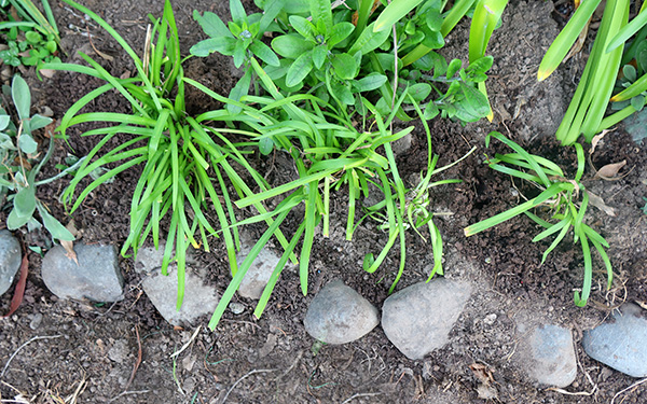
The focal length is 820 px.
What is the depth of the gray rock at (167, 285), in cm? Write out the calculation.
Edges: (137, 252), (210, 314)
Actual size ≈ 12.2 cm
Size in the image = √((210 − 137)² + (314 − 252)²) = 96 px
Distance from the camera = focal length × actual size / size in the image = 820 × 12.2 / 96 = 104.2 cm
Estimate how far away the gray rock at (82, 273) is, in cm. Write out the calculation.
Edges: (40, 273), (121, 273)
Actual size ≈ 10.3 cm
Size in the image = 121 − 40 = 81 px
Distance from the camera = focal length × actual size / size in the image = 820 × 10.3 / 81 = 104.3 cm
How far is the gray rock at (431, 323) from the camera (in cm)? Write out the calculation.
Edges: (381, 309), (464, 309)
Actual size ≈ 10.5 cm
Size in the image = 464 − 381 = 83 px
Distance from the camera = focal length × actual size / size in the image = 820 × 10.5 / 83 = 103.7 cm
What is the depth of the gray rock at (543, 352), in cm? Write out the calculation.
Edges: (547, 323), (547, 386)
Actual size ≈ 7.9 cm
Size in the image = 386 − 323 = 63 px
Distance from the camera = focal length × actual size / size in the image = 820 × 7.9 / 63 = 102.8 cm
